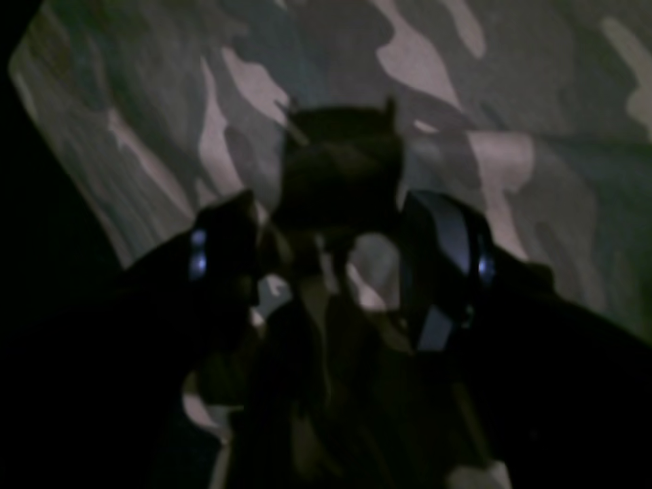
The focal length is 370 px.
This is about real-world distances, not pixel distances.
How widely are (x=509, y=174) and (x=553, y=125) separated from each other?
0.022 metres

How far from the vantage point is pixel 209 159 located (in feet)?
0.395

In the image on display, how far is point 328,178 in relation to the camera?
0.367 ft

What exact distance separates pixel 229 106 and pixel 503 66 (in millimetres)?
86

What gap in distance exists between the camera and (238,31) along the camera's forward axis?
0.117 meters

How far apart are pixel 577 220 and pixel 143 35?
0.147 metres

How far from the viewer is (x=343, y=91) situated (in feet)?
0.383

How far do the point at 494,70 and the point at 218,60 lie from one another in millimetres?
86

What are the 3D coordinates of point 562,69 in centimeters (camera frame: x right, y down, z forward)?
(7.0, -5.2, 10.7)

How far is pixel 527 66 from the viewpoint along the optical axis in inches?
4.27

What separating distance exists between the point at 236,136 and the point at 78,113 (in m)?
0.057

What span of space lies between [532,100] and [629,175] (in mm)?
36

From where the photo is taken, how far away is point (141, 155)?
0.123 metres

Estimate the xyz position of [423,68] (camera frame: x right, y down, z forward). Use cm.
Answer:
(3.0, -5.4, 11.3)

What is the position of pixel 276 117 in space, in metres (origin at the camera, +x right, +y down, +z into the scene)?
(-0.016, -0.041, 0.119)

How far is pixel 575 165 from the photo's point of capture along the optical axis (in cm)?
10.7

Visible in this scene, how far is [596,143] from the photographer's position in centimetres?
10.7

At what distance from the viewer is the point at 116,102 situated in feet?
0.405
